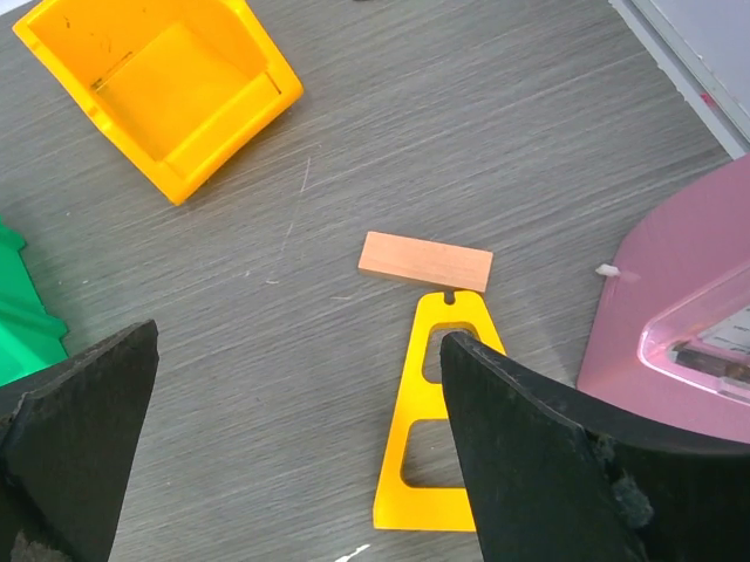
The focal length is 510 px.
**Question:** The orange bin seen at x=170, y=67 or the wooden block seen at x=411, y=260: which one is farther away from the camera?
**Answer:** orange bin

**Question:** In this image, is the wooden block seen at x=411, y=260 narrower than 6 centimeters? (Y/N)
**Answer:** Y

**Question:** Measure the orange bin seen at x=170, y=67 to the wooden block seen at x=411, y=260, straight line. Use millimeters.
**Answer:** 267

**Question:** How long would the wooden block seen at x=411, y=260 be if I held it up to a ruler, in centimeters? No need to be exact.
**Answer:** 7

